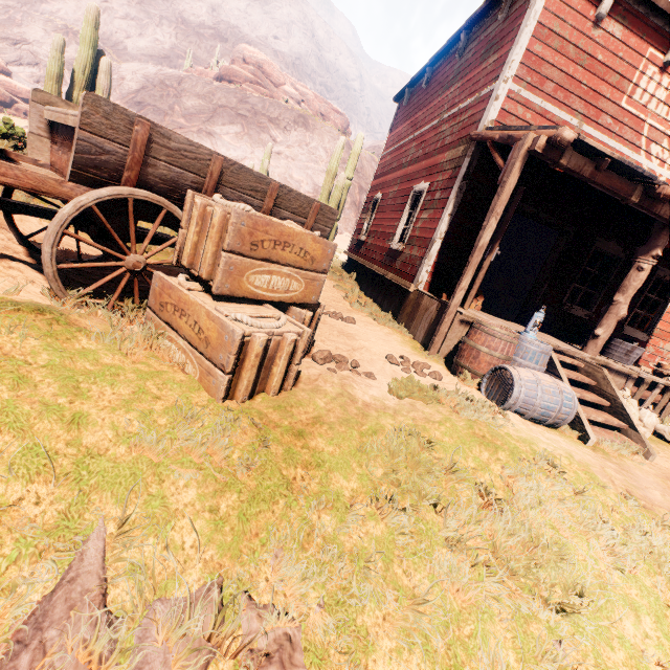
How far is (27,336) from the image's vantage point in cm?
170

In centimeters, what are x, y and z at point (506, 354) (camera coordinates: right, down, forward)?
(238, 27, 465)

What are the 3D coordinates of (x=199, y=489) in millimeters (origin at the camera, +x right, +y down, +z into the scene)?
(-642, 731, 1586)

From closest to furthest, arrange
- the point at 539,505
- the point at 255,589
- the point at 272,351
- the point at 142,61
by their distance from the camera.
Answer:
the point at 255,589 < the point at 272,351 < the point at 539,505 < the point at 142,61

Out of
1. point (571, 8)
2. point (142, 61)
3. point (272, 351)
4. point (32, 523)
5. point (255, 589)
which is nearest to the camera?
point (32, 523)

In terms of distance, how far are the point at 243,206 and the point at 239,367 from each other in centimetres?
110

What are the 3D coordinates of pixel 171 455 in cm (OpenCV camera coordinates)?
(-77, 57, 157)

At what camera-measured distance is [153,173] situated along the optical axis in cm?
268

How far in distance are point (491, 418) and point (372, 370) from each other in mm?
1368

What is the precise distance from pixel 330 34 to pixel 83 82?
9492 cm

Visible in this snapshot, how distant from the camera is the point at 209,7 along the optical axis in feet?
213

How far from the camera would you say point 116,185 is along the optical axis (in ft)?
8.48

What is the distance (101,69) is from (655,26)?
12.9 m

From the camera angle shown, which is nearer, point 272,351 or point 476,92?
point 272,351

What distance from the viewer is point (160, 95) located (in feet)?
115

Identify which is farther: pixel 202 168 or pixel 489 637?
pixel 202 168

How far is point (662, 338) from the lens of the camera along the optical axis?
870 centimetres

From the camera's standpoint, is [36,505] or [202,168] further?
[202,168]

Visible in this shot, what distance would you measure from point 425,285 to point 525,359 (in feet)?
9.60

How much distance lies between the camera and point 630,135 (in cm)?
686

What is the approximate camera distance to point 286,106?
35969mm

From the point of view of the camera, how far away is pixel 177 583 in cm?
120

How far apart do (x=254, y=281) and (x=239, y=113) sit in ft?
129
